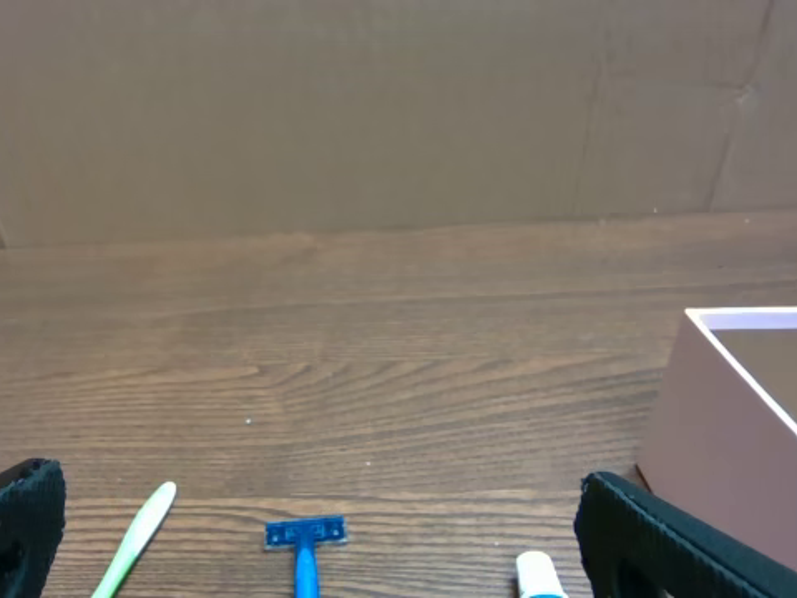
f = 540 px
Looking down the gripper's axis, the fingertips are behind the green toothbrush by 5 inches.
Judging by the wrist camera, the tool tip reaches alignment with the blue razor by moving down.
Compared with the fingertips, the green toothbrush sits off to the side by 4 inches left.
